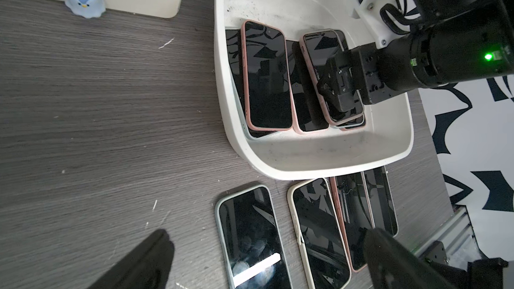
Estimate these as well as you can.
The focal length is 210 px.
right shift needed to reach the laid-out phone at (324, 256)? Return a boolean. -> True
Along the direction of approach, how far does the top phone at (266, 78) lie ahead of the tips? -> About 22.6 cm.
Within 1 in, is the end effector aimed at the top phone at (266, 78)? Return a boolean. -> True
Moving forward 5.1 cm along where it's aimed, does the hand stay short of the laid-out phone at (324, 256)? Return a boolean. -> True
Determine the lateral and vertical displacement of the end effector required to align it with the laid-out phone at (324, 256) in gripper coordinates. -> 8.6 cm to the right; 20.3 cm down.
